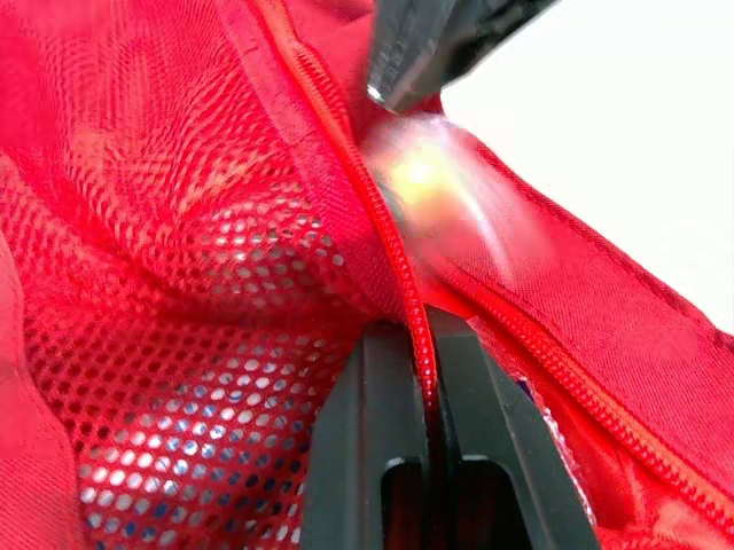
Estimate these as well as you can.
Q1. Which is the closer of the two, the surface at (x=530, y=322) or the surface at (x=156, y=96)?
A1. The surface at (x=530, y=322).

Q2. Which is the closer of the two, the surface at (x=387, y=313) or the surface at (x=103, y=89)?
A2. The surface at (x=387, y=313).

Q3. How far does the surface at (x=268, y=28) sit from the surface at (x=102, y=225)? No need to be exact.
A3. 63 millimetres.

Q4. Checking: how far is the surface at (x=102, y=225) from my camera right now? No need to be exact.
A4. 110 millimetres.

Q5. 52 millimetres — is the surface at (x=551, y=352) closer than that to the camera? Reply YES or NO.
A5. NO.

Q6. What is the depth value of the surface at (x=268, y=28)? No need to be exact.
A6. 110 millimetres.

